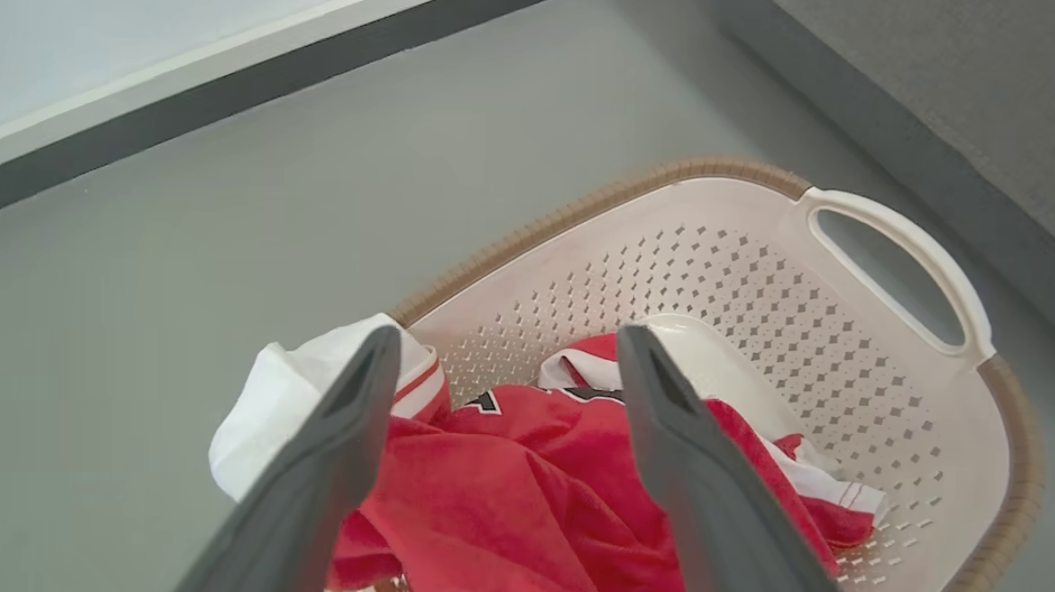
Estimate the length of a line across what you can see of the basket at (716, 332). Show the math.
True size ~ 24.8 cm
Opposite edges: (536, 223), (1030, 524)
Apparent size = sqrt((1030 - 536)**2 + (524 - 223)**2) = 578 px
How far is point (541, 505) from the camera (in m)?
0.232
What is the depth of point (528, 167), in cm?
48.8
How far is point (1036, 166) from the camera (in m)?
0.310
